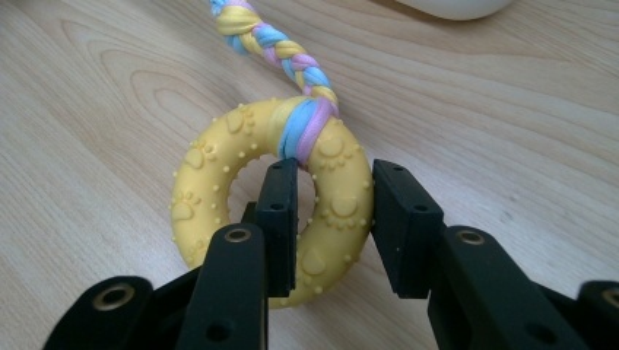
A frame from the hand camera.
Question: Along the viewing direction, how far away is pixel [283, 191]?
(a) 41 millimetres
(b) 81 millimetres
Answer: (b)

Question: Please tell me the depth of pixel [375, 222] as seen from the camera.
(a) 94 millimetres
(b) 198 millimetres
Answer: (a)

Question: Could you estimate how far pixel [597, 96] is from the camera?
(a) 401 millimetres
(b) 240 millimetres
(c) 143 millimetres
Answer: (c)

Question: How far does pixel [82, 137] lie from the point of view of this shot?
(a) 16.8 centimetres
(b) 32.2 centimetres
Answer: (a)

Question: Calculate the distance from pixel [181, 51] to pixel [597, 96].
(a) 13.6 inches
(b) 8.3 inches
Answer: (b)

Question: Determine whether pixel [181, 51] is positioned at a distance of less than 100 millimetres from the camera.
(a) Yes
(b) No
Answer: (b)

